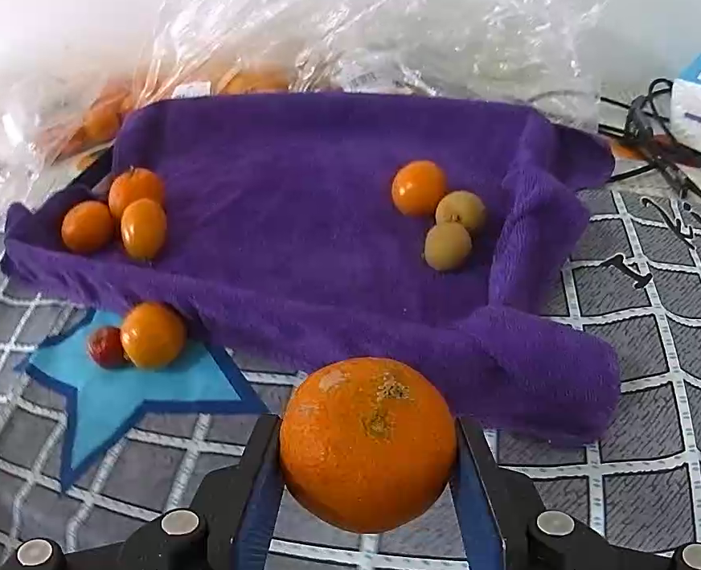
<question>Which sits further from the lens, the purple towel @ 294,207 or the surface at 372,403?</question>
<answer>The purple towel @ 294,207.</answer>
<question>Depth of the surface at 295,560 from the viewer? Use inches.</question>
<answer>6.5 in.</answer>
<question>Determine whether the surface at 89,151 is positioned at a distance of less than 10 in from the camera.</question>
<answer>Nope.</answer>
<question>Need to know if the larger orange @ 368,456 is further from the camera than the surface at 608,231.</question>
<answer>Nope.</answer>
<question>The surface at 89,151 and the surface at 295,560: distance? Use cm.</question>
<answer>46.3 cm.</answer>
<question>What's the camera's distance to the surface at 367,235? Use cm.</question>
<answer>28.3 cm.</answer>
